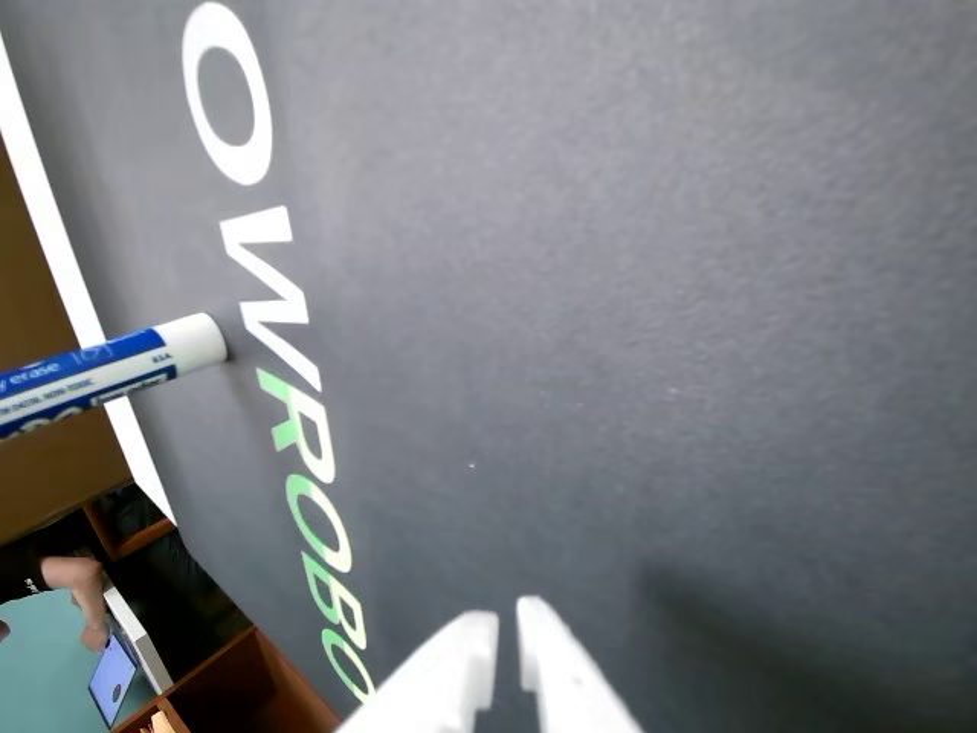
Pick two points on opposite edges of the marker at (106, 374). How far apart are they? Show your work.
Actual size ≈ 1.6 cm
Opposite edges: (96, 345), (115, 397)
Size in the image = √((115 - 96)² + (397 - 345)²) = 55 px
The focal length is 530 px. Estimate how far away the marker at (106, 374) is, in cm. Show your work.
Distance from the camera = focal length × actual size / size in the image = 530 × 1.6 / 55 = 15.4 cm
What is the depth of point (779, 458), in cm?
7.1
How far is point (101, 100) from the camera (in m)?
0.175
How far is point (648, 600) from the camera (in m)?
0.097
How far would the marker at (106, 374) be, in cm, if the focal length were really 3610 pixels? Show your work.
Distance from the camera = focal length × actual size / size in the image = 3610 × 1.6 / 55 = 105.0 cm
